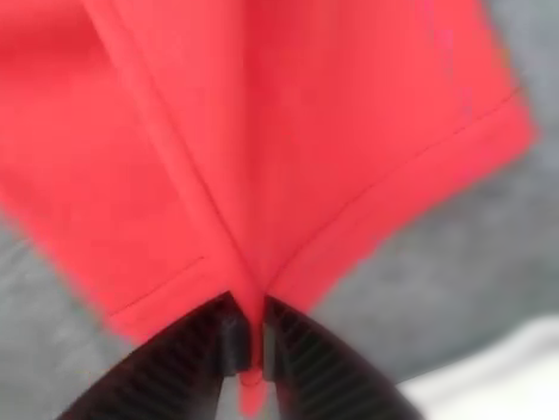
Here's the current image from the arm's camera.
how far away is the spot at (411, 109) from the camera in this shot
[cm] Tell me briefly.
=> I'd estimate 17.3 cm.
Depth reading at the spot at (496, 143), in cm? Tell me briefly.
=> 18.0 cm from the camera.
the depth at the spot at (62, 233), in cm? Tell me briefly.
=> 19.0 cm or so.
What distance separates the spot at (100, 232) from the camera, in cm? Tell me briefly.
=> Its depth is about 19.0 cm.
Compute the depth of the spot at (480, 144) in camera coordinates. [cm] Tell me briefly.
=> 17.7 cm.
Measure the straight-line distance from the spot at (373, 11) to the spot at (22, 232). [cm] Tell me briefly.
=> I get 14.3 cm.
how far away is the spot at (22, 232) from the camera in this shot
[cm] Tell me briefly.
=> 19.7 cm.
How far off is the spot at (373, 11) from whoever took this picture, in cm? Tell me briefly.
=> Its depth is about 16.1 cm.
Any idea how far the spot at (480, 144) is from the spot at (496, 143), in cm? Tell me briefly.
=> roughly 0.7 cm
